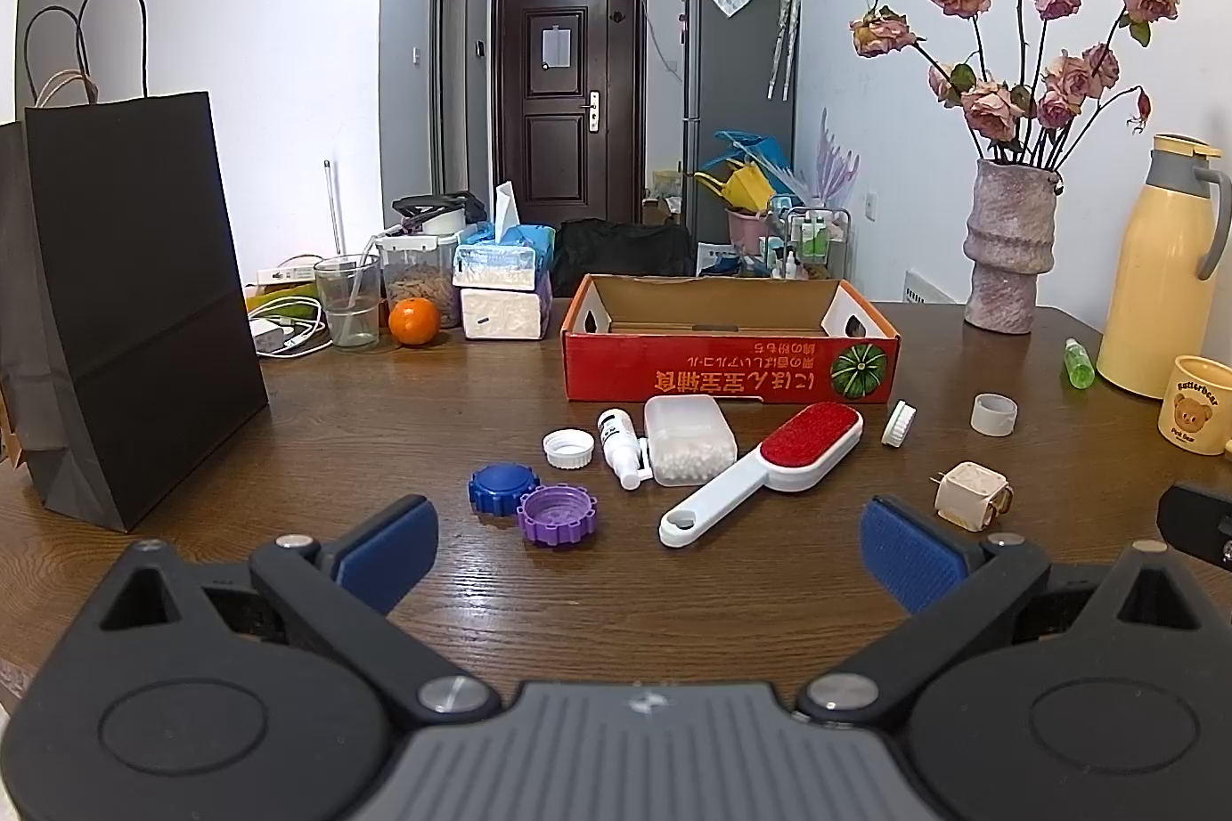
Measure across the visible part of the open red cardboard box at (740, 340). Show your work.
Physical size ≈ 32.9 cm
Endpoints: (561, 337), (900, 344)
Size in the image = √((900 − 561)² + (344 − 337)²) = 339 px
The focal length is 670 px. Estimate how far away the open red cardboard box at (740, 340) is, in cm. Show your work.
Depth = focal length × physical size ÷ size in the image = 670 × 32.9 ÷ 339 = 65.0 cm
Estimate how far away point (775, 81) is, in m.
3.193
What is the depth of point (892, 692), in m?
0.059
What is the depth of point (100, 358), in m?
0.373
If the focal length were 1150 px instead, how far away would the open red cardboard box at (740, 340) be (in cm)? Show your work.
Depth = focal length × physical size ÷ size in the image = 1150 × 32.9 ÷ 339 = 111.6 cm
